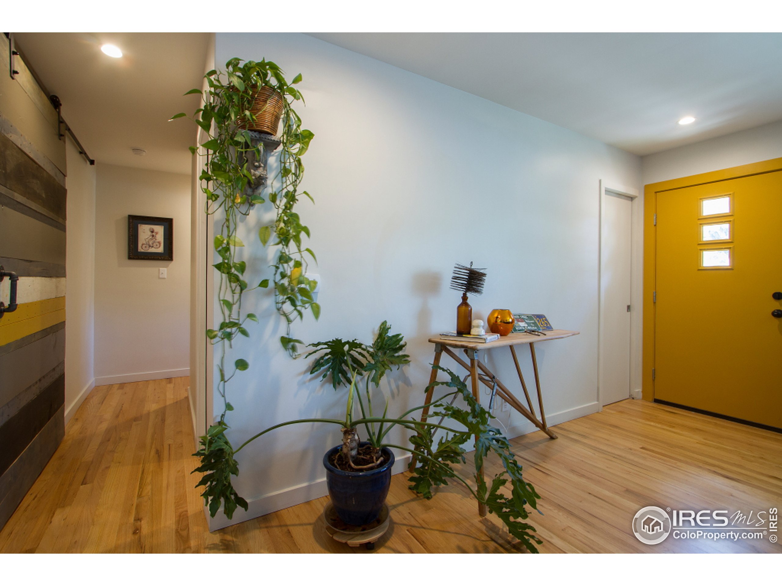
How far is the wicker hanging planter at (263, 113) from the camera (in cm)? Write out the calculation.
Endpoints: (267, 86), (256, 131)
Physical size ≈ 18.5 cm
Size in pixels = √((267 - 256)² + (131 - 86)²) = 46 px
Focal length ≈ 380 px
Distance from the camera = focal length × physical size / size in pixels = 380 × 18.5 / 46 = 152.8 cm
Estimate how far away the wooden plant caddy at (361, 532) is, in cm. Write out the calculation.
Endpoints: (324, 523), (389, 523)
Physical size ≈ 25.3 cm
Size in pixels = 389 - 324 = 65 px
Distance from the camera = focal length × physical size / size in pixels = 380 × 25.3 / 65 = 147.9 cm
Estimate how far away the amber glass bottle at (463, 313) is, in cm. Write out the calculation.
Endpoints: (465, 292), (463, 335)
Physical size ≈ 24.5 cm
Size in pixels = √((465 - 463)² + (335 - 292)²) = 43 px
Distance from the camera = focal length × physical size / size in pixels = 380 × 24.5 / 43 = 216.5 cm
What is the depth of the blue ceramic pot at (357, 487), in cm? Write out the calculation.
Endpoints: (341, 444), (341, 520)
Physical size ≈ 29.3 cm
Size in pixels = 520 - 444 = 76 px
Distance from the camera = focal length × physical size / size in pixels = 380 × 29.3 / 76 = 146.5 cm
